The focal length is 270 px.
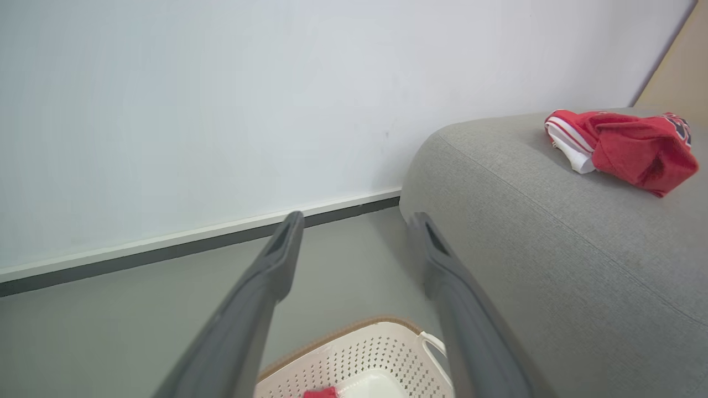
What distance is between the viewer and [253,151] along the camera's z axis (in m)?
0.57

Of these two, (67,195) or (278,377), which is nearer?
(278,377)

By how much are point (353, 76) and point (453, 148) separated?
25.5cm

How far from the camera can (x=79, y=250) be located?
21.00 inches

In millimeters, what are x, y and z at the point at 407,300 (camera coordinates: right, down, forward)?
(121, 209, 622)

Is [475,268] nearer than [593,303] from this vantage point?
No

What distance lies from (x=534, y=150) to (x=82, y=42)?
0.73 meters

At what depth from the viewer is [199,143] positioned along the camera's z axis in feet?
1.69

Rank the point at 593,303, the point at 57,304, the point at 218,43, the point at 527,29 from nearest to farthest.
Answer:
the point at 593,303, the point at 218,43, the point at 57,304, the point at 527,29

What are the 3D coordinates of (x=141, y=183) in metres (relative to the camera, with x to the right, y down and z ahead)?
(-0.415, -0.053, 0.513)

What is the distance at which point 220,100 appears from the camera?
487 millimetres

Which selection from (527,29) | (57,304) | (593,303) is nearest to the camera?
(593,303)

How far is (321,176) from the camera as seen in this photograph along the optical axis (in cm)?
68.3

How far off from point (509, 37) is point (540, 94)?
0.27 metres

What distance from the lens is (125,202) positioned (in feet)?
1.71

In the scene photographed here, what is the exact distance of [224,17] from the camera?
418 millimetres

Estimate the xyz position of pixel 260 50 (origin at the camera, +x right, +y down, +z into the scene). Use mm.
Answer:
(-166, -282, 466)

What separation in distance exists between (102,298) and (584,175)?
0.94m

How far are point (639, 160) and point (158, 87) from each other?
0.74 m

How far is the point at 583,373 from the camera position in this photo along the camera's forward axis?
350 mm

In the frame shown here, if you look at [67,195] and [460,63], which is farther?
[460,63]

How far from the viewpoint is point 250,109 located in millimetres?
519

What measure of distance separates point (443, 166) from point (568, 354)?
355mm
